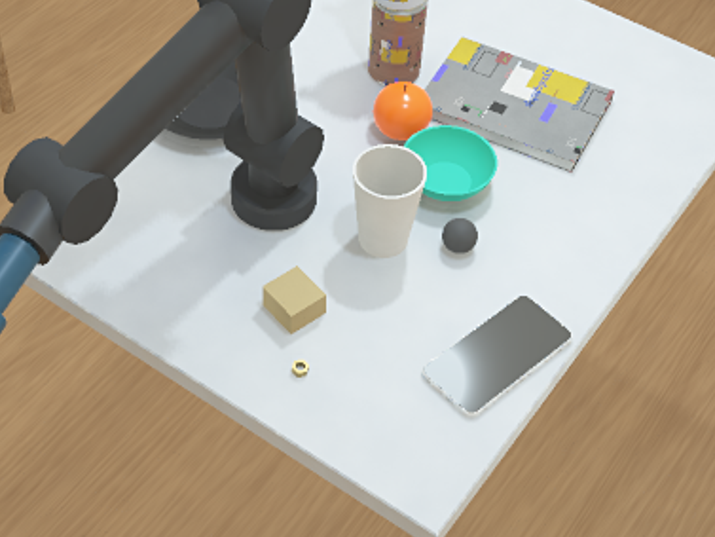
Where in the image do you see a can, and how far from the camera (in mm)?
(397, 44), 1563 mm

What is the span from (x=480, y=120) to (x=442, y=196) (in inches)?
5.92

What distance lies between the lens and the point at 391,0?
151.2 cm

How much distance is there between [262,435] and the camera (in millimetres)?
1318

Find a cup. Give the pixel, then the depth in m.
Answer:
(387, 213), 1.375 m

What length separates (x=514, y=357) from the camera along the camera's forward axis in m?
1.358

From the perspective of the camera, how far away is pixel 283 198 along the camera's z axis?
1.448m

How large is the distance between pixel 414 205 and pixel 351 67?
326 mm

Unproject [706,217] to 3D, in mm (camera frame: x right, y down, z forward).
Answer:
(704, -104, 2650)

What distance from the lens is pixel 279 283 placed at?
4.509ft

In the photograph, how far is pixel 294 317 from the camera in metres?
1.354

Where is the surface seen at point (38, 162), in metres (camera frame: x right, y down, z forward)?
(-0.303, -0.101, 1.227)

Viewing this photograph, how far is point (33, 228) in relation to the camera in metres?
1.202

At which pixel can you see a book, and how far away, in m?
(518,103), 1.588 m

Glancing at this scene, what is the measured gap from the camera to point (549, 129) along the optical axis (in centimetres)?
156.1
